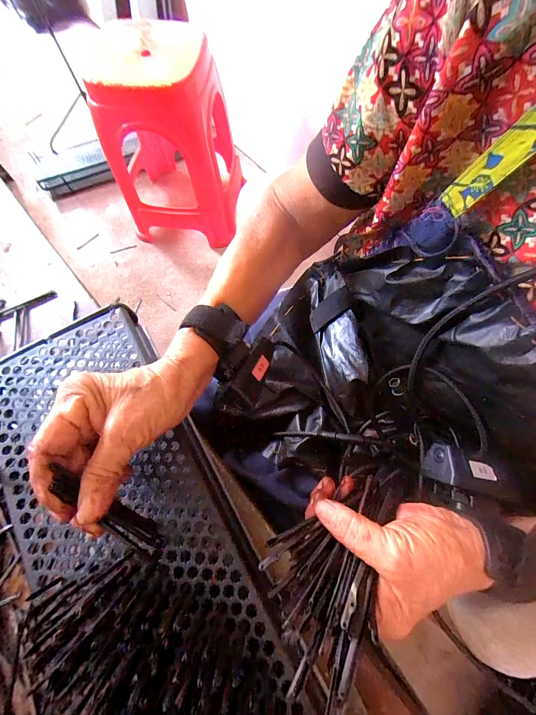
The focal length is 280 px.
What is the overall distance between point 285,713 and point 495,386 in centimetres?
26.0

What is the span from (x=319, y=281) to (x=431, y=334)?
20.8 cm

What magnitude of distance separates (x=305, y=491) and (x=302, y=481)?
1.1 centimetres

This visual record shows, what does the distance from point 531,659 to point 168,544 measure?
0.28m

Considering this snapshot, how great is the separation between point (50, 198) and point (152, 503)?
1.41 m

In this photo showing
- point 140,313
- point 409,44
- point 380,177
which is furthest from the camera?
point 140,313

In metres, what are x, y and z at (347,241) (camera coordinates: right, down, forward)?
(0.081, -0.118, 0.285)

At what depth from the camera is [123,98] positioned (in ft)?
2.27

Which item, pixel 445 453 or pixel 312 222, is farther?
pixel 312 222

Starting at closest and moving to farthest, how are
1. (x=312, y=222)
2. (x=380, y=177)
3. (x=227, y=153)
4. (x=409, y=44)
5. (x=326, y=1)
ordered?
1. (x=409, y=44)
2. (x=380, y=177)
3. (x=312, y=222)
4. (x=326, y=1)
5. (x=227, y=153)

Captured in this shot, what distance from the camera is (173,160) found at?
1243 mm

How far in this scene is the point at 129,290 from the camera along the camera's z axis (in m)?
1.04

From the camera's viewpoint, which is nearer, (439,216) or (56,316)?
(439,216)

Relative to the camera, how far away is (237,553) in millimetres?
212

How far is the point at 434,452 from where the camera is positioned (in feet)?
0.74

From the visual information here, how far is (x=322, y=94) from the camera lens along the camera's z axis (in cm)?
66.6

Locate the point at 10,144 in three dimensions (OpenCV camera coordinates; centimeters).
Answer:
(-118.5, -97.9, 128.9)

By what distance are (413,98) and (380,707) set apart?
47.3 cm

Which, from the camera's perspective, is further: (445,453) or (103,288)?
(103,288)

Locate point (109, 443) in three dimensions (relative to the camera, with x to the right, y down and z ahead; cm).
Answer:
(-9.4, 5.1, 16.6)

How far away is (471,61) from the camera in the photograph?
137 mm

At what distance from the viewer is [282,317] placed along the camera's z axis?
393mm

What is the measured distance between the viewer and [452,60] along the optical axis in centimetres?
14.0
